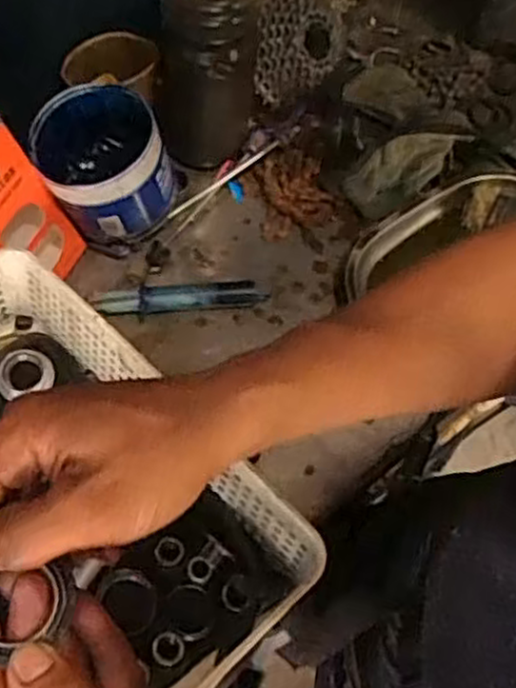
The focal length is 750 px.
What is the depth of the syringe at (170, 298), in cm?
63.1
